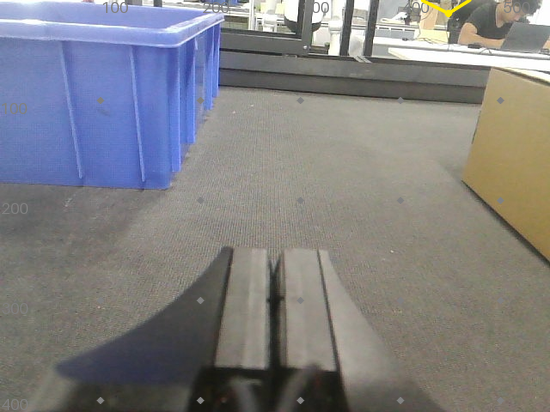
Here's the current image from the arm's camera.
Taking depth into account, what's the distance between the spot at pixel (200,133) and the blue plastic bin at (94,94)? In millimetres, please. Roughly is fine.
278 mm

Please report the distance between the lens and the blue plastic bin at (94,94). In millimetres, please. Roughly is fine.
412 mm

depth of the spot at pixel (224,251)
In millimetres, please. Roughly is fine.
109 mm

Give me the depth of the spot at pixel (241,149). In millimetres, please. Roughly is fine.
622 mm

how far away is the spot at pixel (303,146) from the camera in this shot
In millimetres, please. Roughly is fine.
656 mm

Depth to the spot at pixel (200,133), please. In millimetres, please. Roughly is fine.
683 mm

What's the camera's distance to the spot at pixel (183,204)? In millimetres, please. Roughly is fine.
444 mm

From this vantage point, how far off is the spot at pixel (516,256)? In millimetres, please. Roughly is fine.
400 mm

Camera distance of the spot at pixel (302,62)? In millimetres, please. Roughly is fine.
1096 mm

